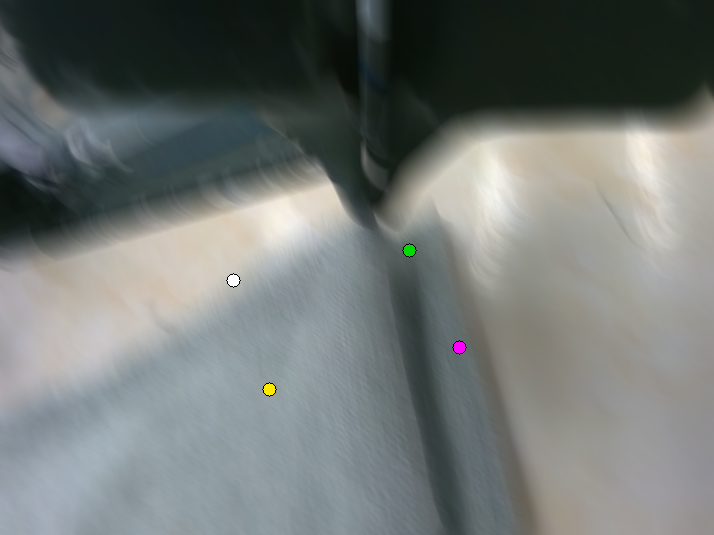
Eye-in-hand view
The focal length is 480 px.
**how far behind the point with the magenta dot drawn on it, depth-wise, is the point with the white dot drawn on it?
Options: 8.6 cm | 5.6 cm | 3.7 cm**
8.6 cm

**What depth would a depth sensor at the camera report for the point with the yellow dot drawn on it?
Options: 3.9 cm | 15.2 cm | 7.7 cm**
15.2 cm

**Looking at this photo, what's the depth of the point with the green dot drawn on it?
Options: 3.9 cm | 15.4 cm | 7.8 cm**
15.4 cm

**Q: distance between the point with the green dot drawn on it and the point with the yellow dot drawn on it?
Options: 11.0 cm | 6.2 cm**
6.2 cm

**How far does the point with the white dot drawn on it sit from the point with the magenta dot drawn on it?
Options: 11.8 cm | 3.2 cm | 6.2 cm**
11.8 cm

